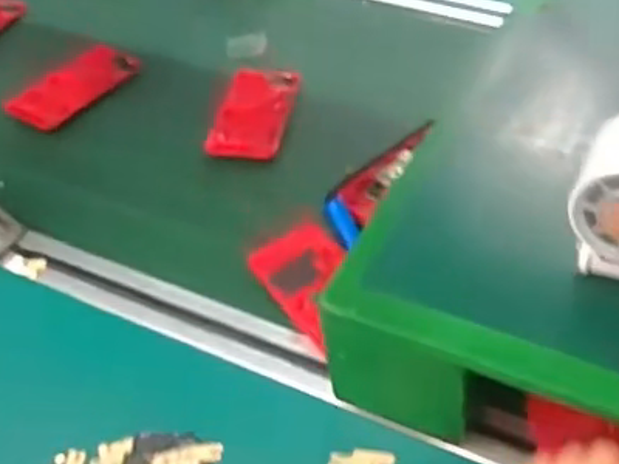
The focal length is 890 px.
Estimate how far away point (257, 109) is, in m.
0.801
